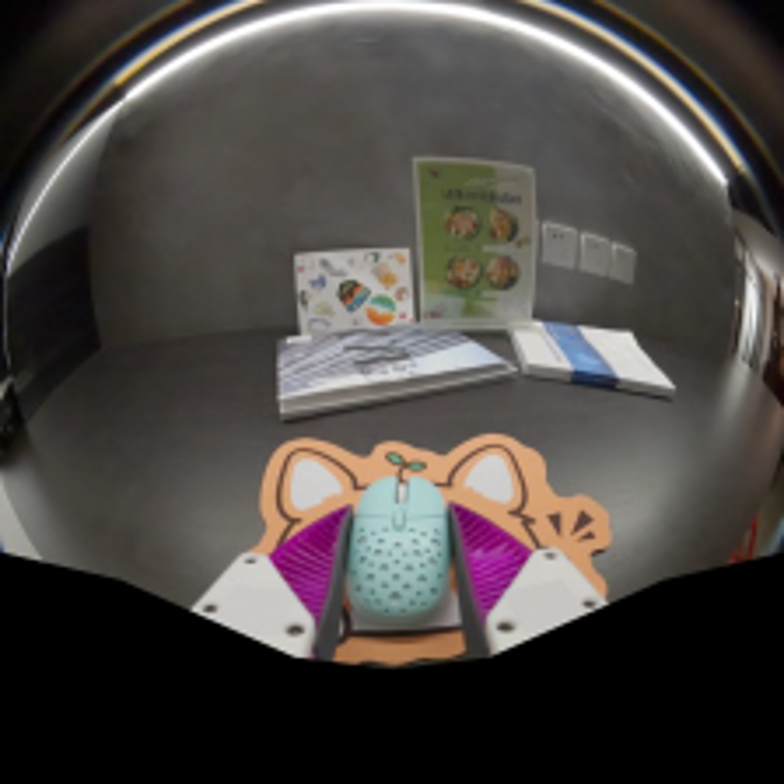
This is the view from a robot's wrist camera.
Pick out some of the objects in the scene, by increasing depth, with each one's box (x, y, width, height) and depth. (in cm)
- orange cartoon mouse pad: [256, 434, 356, 231], 23.2 cm
- white and grey book: [276, 326, 242, 94], 39.7 cm
- white blue paper stack: [511, 322, 165, 77], 42.6 cm
- green menu sign: [413, 158, 123, 171], 43.6 cm
- white wall socket: [542, 224, 36, 46], 51.3 cm
- white wall socket: [581, 234, 31, 42], 51.4 cm
- white wall socket: [609, 245, 28, 39], 52.2 cm
- white illustrated card: [294, 248, 122, 88], 52.4 cm

